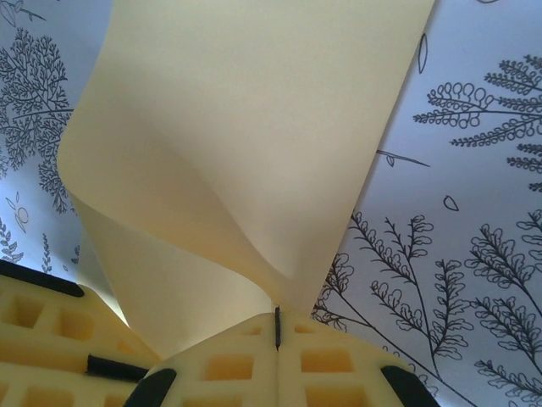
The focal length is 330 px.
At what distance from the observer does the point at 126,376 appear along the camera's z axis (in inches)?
3.36

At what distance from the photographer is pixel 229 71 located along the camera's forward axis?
9.2 centimetres

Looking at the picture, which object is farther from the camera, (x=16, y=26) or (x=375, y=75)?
(x=16, y=26)

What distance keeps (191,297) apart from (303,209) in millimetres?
49

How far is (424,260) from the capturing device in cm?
8.4

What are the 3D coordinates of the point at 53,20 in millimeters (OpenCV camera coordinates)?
(-83, -69, 123)

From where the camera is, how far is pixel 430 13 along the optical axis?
0.246ft

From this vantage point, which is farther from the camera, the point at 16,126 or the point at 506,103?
the point at 16,126

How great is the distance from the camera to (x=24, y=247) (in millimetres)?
154

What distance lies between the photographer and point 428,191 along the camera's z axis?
3.19 inches

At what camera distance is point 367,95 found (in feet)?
0.27

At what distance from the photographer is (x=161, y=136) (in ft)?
0.34

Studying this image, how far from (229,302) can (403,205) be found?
0.06 m

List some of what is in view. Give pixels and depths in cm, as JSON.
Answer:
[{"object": "yellow sheet", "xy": [255, 127], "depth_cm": 9.1}]

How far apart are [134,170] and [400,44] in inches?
3.44

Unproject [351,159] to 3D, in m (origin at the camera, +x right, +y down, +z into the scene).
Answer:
(0.020, -0.011, 0.086)

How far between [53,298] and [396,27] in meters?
0.12

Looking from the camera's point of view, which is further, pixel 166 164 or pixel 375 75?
pixel 166 164
